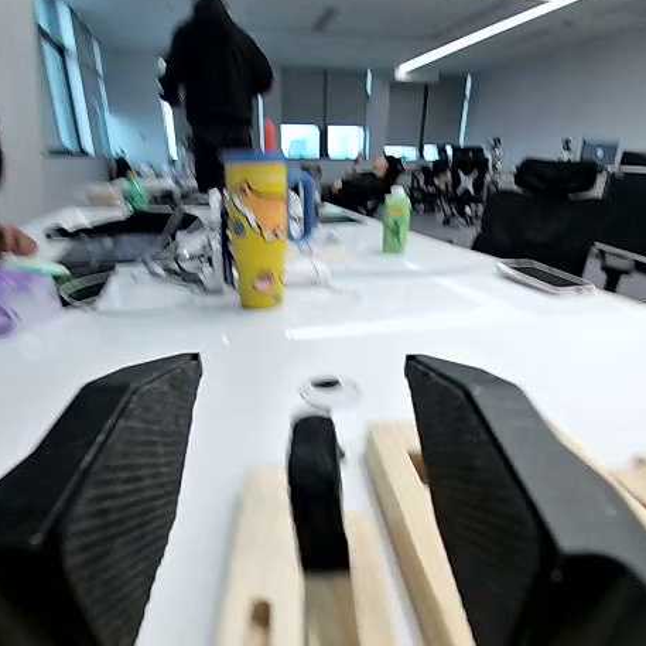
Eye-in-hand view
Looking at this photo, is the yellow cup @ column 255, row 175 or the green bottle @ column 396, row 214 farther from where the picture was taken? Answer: The green bottle.
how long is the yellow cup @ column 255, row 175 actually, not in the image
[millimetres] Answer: 210 millimetres.
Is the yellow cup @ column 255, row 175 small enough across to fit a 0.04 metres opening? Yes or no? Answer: No.
